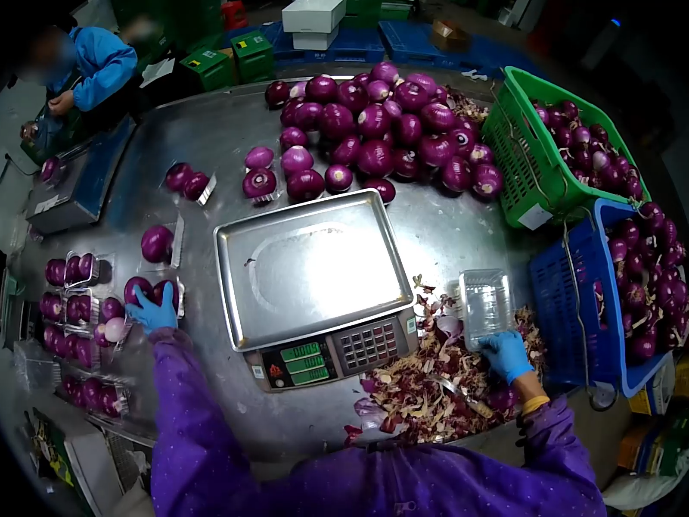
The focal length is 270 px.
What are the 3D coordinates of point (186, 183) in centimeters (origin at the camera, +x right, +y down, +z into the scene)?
(-40.6, -18.8, 57.1)

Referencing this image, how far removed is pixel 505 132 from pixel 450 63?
240.7 centimetres

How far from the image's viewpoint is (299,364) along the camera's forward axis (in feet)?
1.565

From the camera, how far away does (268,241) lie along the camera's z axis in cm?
48.6

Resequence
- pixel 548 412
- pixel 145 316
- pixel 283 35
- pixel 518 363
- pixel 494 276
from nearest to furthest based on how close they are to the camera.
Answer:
pixel 548 412 < pixel 518 363 < pixel 145 316 < pixel 494 276 < pixel 283 35

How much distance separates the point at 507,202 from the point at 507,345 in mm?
421

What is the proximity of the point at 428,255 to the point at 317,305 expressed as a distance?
31.0 cm

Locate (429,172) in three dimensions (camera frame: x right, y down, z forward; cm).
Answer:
(23.6, -24.2, 68.8)

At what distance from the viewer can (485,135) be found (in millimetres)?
691

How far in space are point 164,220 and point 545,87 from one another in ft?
3.889

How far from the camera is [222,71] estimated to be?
1.201m

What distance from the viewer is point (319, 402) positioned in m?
0.508

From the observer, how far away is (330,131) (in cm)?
56.7

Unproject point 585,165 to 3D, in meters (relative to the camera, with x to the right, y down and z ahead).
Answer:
(0.776, -0.304, 0.552)

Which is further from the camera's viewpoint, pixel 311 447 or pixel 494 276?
pixel 494 276

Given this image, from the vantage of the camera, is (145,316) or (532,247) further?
(532,247)

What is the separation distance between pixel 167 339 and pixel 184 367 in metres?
0.060

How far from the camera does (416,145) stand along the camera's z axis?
1.986ft

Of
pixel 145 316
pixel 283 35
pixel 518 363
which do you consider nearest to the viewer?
pixel 518 363

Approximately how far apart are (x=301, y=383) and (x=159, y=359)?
282 millimetres

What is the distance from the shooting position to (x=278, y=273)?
0.469m

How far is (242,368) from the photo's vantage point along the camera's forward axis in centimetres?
51.9

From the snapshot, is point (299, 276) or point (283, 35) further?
point (283, 35)
